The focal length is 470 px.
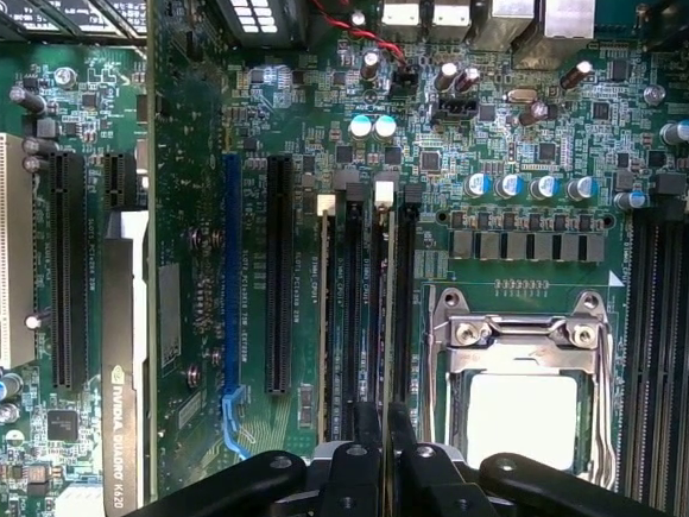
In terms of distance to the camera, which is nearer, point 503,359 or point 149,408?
point 149,408

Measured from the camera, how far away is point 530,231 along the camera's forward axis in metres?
0.184

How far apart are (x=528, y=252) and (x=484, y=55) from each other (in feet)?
0.257

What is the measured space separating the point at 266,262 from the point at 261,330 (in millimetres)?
27

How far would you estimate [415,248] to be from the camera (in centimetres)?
18.4

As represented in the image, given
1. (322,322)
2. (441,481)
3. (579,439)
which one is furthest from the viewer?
(579,439)

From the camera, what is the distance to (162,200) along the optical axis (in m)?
0.116

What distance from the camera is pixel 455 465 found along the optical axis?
108 mm

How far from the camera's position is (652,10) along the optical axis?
0.177 meters

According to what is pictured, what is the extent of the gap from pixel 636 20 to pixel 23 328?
26.1 cm

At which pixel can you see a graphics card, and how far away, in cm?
(125,374), 11.4 cm

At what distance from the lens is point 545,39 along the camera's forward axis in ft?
0.512

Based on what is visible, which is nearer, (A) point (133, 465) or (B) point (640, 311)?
(A) point (133, 465)

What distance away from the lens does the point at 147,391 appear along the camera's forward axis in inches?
4.55

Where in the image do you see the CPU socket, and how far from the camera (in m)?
(525, 388), 0.179 m

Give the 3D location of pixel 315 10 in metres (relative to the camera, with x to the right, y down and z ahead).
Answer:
(-0.011, -0.091, 0.174)

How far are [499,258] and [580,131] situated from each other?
0.198 feet

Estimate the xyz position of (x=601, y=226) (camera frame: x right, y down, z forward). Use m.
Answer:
(0.102, -0.013, 0.184)

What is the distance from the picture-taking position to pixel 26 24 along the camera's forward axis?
0.183m
